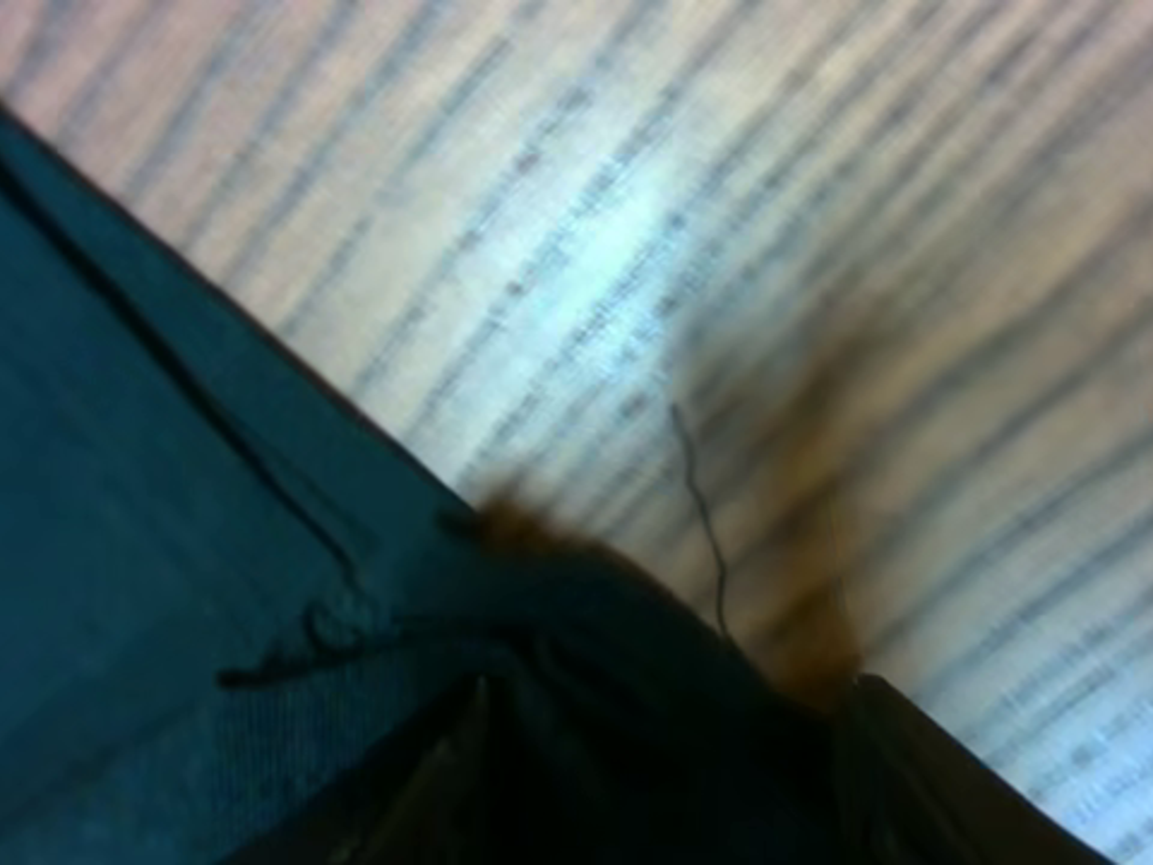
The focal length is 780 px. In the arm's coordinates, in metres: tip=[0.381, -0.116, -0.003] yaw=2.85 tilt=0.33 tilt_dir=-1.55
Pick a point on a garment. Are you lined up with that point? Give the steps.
Garment: at (243, 673)
Going straight down, the gripper lands at: (670, 687)
Offset right in the image: about -0.063 m
Offset up in the image: about -0.003 m
Image right, in the arm's axes = (cos(yaw), sin(yaw)) = (cos(2.85), sin(2.85)) = (-0.958, 0.287)
Image up, in the arm's axes = (-sin(yaw), cos(yaw)) = (-0.287, -0.958)
Move = offset right * image right + offset up * image up = -0.063 * (-0.958, 0.287) + (-0.003) * (-0.287, -0.958) = (0.061, -0.015) m
Target = tip + move = (0.381, -0.116) + (0.061, -0.015) = (0.442, -0.131) m
Length of the move = sqrt(0.061^2 + (-0.015)^2) = 0.063 m
Lined up (within 0.02 m)? 0.063 >= 0.02, so no
